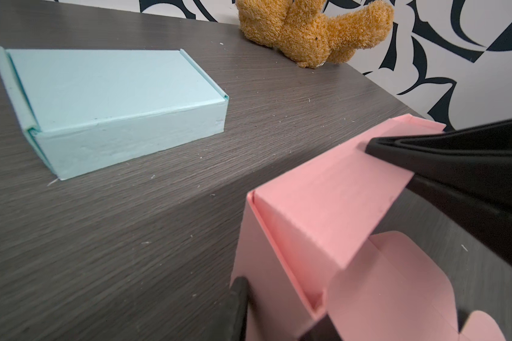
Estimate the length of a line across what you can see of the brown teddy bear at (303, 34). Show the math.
Real size ≈ 29.8 cm
Edges: (243, 34), (388, 34)
Size in the image = 388 - 243 = 145 px
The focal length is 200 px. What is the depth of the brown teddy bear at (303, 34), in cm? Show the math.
Depth = focal length × real size / size in the image = 200 × 29.8 / 145 = 41.1 cm
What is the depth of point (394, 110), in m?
0.485
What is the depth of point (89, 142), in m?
0.149
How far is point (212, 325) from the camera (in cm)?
6.6
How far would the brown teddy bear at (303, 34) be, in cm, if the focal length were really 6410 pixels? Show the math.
Depth = focal length × real size / size in the image = 6410 × 29.8 / 145 = 1317.4 cm
